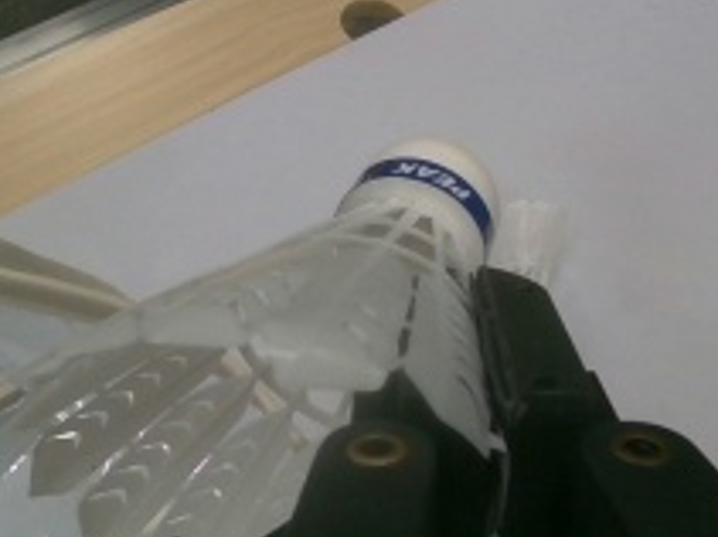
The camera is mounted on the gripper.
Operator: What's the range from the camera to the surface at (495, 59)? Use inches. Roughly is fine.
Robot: The surface at (495, 59) sits about 20 inches away.
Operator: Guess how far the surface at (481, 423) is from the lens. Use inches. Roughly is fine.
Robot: 3 inches from the camera.
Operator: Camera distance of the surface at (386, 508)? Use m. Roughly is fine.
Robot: It's 0.06 metres away.
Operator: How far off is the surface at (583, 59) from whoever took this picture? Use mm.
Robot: Around 524 millimetres.
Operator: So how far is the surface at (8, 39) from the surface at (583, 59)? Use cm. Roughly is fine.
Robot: Straight line: 109 centimetres.
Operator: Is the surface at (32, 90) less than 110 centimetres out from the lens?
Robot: Yes.
